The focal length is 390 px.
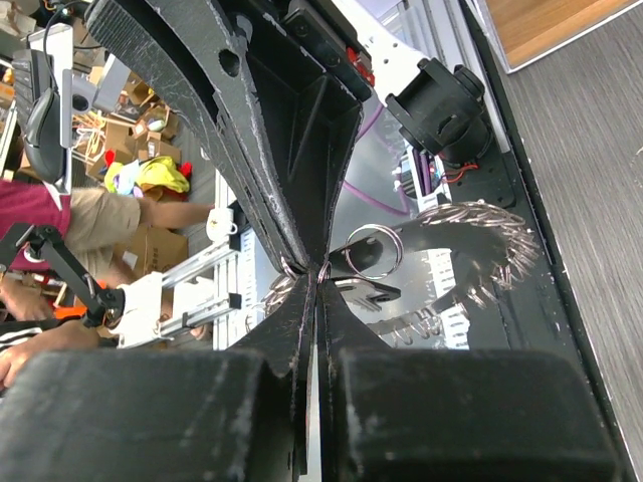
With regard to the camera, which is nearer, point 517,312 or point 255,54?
point 255,54

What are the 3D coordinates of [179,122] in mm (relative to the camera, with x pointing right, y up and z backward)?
(-1136, 938, -3094)

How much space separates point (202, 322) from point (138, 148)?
258.9 cm

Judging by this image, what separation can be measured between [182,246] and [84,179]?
165.3 centimetres

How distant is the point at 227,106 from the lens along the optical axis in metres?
0.14

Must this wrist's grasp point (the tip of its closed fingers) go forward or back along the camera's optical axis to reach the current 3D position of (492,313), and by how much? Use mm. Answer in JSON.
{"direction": "forward", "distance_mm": 280}

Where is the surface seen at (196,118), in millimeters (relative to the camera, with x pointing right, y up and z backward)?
(-48, 46, -149)

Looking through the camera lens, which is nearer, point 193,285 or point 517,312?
point 517,312

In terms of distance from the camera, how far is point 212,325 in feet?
2.58

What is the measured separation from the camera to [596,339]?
14.38 inches

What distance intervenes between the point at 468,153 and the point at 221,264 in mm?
526

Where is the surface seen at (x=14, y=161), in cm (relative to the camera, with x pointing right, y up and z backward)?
(-246.2, 63.4, -310.4)

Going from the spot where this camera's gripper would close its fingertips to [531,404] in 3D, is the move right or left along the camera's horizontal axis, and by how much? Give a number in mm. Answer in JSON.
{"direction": "right", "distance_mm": 20}

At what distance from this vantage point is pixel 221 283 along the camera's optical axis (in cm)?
78.1

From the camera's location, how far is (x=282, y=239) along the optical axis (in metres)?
0.15

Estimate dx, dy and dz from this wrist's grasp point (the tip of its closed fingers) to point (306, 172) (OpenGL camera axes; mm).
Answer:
(-4, 45, -8)

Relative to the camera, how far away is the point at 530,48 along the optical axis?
0.47 metres

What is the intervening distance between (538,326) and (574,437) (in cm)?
42.6

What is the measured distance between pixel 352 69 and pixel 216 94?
0.191 feet

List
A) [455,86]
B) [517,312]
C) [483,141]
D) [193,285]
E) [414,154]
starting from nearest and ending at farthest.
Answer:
[455,86], [517,312], [483,141], [414,154], [193,285]

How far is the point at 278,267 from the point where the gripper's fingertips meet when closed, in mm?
17

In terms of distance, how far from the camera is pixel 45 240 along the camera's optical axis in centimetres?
81.6

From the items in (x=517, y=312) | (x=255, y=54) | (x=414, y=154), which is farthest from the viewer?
(x=414, y=154)

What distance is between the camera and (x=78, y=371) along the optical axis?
0.109 ft

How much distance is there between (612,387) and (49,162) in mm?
604

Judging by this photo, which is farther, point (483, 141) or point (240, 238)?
point (240, 238)

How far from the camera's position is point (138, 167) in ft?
8.16
